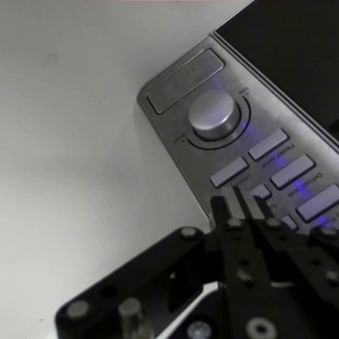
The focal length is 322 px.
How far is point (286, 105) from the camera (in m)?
0.192
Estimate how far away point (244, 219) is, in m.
0.129
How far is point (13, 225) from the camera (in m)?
0.325
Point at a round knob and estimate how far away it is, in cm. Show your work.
Location: (211, 114)
Opposite edges: (192, 126), (236, 104)
Size in pixels = sqrt((236 - 192)^2 + (126 - 104)^2) = 49 px
True size: about 3.1 cm
Distance from the camera = focal length * true size / size in pixels = 322 * 3.1 / 49 = 20.4 cm
